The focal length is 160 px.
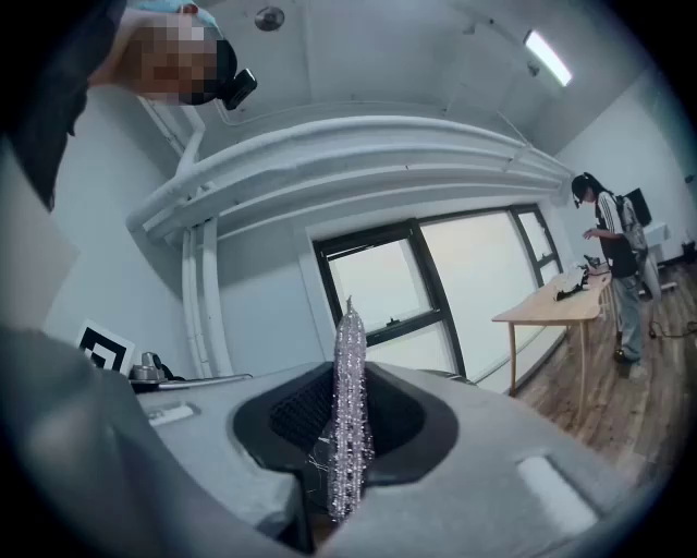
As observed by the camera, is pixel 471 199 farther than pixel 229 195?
Yes

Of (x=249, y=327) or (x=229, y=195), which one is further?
(x=249, y=327)

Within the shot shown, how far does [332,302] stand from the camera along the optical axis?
1266mm

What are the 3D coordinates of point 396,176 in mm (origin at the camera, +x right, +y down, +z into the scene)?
(370, -827, 1164)

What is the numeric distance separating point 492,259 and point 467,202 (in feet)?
2.387

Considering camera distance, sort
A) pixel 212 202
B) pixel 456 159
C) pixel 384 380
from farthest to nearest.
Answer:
pixel 456 159, pixel 212 202, pixel 384 380

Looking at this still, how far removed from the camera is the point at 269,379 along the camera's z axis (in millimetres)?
70

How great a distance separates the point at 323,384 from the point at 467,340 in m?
1.760

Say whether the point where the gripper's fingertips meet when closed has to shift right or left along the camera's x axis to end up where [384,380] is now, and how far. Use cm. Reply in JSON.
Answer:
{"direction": "right", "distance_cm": 2.5}

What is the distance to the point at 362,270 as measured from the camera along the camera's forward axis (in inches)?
55.99

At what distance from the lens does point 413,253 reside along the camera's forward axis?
4.793 feet

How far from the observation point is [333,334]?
3.142ft

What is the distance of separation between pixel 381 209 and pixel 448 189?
0.730 meters

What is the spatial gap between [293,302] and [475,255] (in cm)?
182.2

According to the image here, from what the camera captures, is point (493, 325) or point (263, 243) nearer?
point (263, 243)

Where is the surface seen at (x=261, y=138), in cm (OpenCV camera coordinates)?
(-42.1, -66.5, 58.0)

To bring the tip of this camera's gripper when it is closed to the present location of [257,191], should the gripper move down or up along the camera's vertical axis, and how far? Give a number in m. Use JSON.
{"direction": "up", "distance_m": 0.563}

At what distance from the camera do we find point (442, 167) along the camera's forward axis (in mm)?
1143

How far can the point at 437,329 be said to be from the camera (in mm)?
1333

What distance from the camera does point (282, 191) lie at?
0.986m

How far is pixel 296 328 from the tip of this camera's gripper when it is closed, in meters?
0.941

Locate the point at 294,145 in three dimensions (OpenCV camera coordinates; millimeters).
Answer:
(-286, -682, 676)

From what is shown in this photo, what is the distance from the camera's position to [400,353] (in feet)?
4.222

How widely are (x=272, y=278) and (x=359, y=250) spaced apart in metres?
0.736

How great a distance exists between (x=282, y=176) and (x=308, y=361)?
1.104 m

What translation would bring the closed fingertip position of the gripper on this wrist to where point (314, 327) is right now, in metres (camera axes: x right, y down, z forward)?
(-0.215, 0.241, 0.855)

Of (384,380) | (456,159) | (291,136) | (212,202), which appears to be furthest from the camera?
(456,159)
